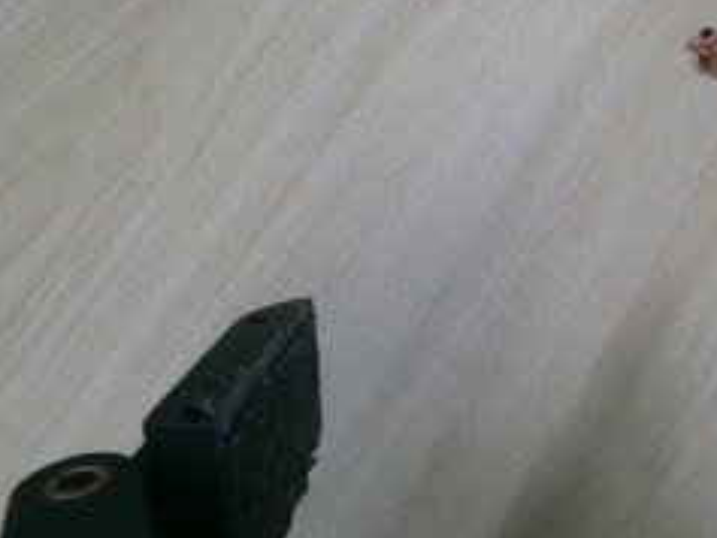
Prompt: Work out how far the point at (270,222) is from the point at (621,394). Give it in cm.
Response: 9.1 centimeters

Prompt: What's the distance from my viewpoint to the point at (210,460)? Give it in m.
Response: 0.069 meters

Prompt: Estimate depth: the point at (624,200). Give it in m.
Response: 0.145 meters

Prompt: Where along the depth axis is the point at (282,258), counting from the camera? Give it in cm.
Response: 16.1 centimeters

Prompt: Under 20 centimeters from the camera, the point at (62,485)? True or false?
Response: true

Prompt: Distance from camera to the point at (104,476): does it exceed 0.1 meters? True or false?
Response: false

